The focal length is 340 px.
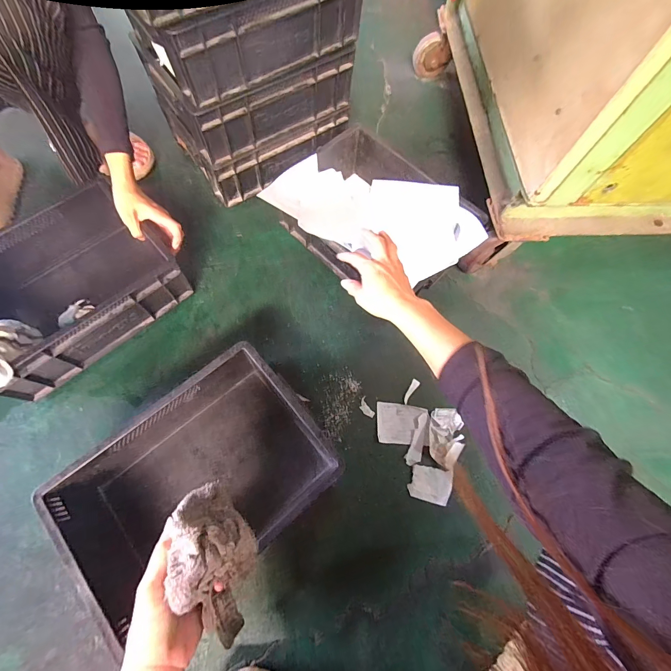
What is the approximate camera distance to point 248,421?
23.16 inches

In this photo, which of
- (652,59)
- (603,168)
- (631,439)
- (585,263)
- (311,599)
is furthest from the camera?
(585,263)

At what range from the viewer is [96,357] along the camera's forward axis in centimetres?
60.5

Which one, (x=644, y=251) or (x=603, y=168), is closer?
(x=603, y=168)

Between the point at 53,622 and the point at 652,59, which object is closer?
the point at 652,59

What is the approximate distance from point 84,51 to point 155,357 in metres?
0.505

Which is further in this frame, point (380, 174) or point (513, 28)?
point (380, 174)

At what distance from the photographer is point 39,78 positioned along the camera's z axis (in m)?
0.482

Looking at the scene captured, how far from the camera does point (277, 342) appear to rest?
64.7cm

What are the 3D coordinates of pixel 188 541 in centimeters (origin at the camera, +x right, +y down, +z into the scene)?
(-12.9, 18.1, 29.5)

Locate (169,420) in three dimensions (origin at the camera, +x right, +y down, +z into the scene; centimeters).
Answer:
(-28.1, 14.3, 56.7)

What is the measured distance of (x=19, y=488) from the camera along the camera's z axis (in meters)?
0.535

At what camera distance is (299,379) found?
0.622 m

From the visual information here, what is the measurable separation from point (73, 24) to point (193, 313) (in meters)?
0.469

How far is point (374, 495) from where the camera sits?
0.564m

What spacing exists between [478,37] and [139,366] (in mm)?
898

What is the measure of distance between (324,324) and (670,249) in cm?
81.9

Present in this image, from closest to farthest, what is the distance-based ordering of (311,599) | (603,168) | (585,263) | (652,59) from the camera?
(652,59), (603,168), (311,599), (585,263)

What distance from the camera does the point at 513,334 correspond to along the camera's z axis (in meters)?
0.678

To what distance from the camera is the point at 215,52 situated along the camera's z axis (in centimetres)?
49.6

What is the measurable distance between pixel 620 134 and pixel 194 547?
0.646 meters

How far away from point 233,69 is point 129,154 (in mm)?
243

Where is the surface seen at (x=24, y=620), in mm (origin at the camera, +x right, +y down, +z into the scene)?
(-439, 403, 475)
